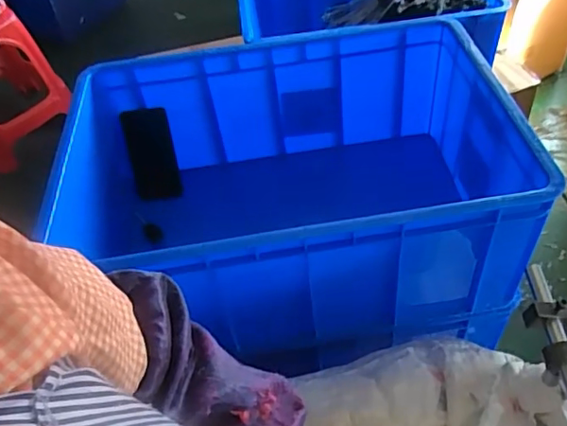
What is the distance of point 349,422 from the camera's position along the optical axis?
52.8 cm

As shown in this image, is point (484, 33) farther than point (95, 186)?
Yes

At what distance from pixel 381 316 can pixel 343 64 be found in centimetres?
42.5

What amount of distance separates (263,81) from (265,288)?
1.340ft

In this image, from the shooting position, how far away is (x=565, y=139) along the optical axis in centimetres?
167.3

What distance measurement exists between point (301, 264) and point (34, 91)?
1.996 meters

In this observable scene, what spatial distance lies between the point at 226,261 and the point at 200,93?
414 mm

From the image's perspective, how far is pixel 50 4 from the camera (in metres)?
2.424

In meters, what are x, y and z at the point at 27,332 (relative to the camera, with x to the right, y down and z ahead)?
(-0.102, 0.047, 0.222)

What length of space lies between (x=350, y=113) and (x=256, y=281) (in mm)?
445

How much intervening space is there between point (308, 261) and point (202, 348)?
0.782ft

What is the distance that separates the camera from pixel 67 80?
2.098 m

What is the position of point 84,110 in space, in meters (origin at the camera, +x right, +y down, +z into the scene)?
(-0.333, -0.175, 0.905)

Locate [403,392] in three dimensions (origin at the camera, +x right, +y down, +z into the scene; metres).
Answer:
(0.125, 0.183, 0.551)

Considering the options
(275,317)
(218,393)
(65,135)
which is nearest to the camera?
(218,393)

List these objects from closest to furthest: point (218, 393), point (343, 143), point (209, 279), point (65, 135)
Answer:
point (218, 393), point (209, 279), point (65, 135), point (343, 143)

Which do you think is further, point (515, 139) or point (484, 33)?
point (484, 33)

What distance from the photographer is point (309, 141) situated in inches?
39.96

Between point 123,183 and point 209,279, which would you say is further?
point 123,183

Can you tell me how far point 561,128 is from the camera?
1709 millimetres

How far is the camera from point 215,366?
0.394m

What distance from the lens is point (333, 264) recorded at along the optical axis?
64.0 centimetres

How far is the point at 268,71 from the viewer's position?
901 mm
